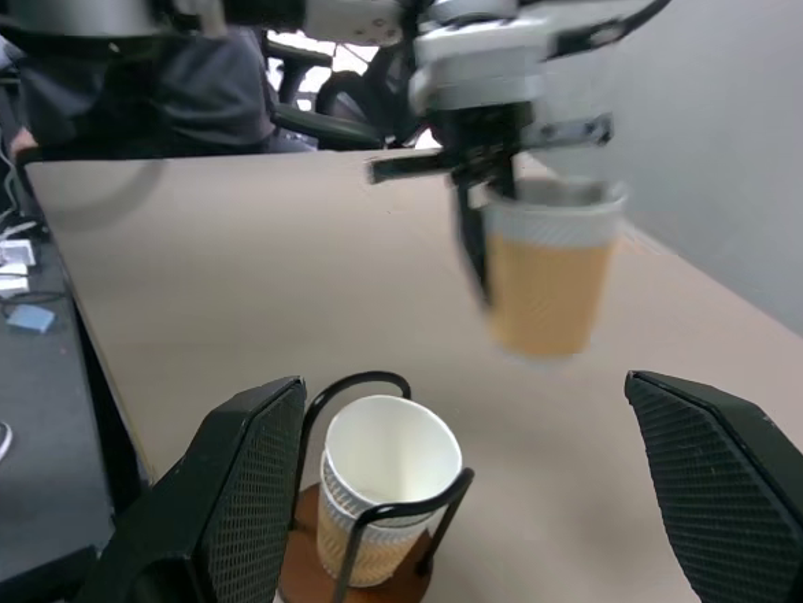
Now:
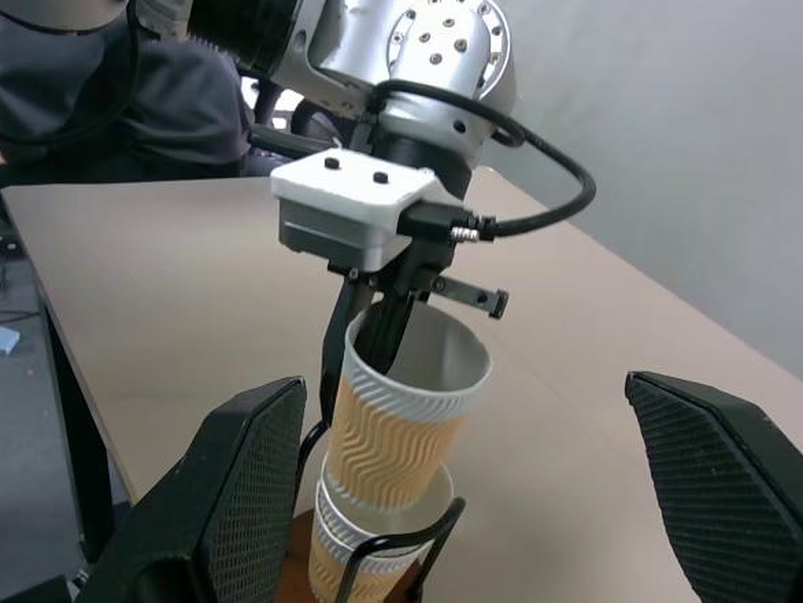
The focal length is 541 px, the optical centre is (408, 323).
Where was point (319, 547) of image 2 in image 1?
[325, 517]
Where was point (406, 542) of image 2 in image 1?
[412, 510]
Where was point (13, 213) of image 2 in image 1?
[36, 189]
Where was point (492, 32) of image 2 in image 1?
out of view
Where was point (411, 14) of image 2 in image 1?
out of view
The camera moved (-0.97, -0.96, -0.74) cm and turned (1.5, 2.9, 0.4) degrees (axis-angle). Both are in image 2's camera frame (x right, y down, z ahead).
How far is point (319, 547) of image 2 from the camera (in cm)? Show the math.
Match in image 1: (325, 517)
Lens distortion: small
With the camera's turn undone = (325, 517) rotated by (-1.5, -2.9, -0.4) degrees = (297, 536)
Parallax in x = 297 − 319 = -22 px
Pixels from centre = 297 − 408 = -111 px
Depth = (focal length × move right − pixels from centre × move ahead) ÷ parallax = (541 × (-0.97) − (-111) × (-0.74)) ÷ (-22) = (-524.77 − 82.14) ÷ (-22) = -606.91 ÷ (-22) = 27.6 cm
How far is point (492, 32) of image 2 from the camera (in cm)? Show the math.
Match in image 1: out of view, so can't triangulate
Depth ≈ 23.0 cm
